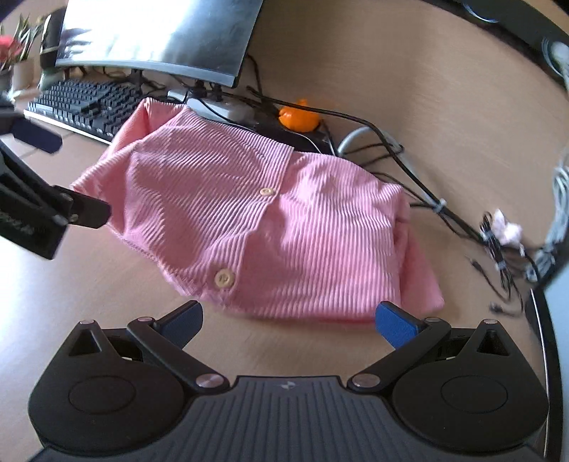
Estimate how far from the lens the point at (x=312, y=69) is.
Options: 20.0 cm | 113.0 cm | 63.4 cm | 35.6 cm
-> 35.6 cm
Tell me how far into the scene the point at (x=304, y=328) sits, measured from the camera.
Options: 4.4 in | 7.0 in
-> 7.0 in
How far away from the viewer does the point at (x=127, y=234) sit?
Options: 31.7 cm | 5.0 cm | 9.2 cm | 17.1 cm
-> 17.1 cm
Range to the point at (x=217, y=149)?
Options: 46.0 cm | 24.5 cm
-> 24.5 cm
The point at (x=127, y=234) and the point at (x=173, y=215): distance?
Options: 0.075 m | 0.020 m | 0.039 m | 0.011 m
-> 0.039 m
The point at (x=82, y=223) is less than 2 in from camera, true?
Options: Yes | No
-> No
